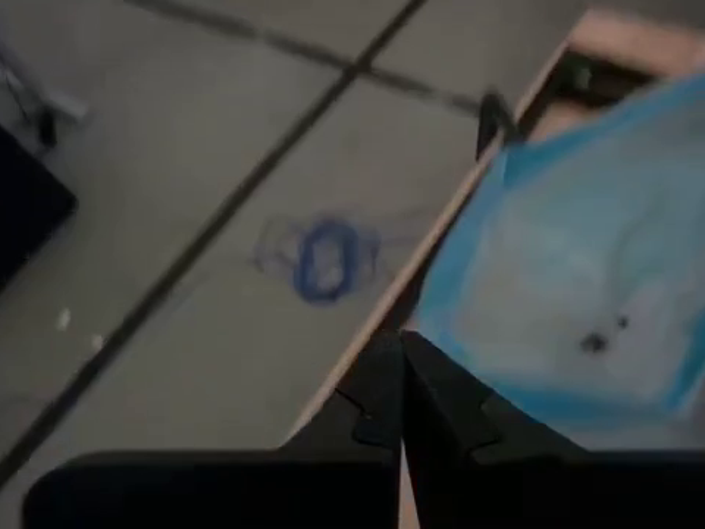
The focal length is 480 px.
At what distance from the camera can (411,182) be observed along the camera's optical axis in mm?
1601

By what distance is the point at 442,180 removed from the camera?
62.34 inches

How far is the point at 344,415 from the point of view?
0.218 feet

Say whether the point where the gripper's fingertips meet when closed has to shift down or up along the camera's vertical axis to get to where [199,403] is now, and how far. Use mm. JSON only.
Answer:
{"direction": "down", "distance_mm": 375}

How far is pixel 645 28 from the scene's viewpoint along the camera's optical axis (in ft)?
2.040

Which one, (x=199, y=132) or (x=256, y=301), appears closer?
(x=256, y=301)

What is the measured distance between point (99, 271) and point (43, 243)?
0.265 meters

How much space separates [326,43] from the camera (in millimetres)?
2052

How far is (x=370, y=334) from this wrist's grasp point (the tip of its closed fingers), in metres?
0.375

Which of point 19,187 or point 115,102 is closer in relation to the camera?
point 19,187

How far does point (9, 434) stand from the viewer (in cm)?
140.1

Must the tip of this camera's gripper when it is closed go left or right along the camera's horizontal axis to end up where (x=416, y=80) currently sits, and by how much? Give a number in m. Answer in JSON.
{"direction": "right", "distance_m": 0.237}

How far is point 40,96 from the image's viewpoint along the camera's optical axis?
205.7 centimetres

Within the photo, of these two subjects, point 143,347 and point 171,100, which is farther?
point 171,100

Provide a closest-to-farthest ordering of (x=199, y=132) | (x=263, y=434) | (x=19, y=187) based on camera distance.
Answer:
(x=263, y=434)
(x=19, y=187)
(x=199, y=132)

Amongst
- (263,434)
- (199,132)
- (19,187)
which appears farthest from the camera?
(199,132)

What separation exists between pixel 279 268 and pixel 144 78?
4.068 feet

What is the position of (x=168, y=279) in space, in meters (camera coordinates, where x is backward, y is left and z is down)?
(-1.585, 0.611, 0.051)

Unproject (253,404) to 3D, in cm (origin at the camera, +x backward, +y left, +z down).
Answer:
(-132.1, 27.5, 39.0)

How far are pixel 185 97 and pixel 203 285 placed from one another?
937mm

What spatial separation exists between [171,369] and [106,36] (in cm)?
181.5

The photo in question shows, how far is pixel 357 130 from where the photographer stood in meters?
1.769

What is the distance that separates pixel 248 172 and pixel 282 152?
0.147 m

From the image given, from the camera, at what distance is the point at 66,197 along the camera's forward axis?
172.7cm

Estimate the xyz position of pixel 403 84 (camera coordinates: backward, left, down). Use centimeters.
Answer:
(-184.5, -19.8, -69.9)

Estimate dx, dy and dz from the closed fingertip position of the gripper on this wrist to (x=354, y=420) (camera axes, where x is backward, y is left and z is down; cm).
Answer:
(4.4, 1.2, 0.1)

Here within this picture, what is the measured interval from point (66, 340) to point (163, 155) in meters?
0.777
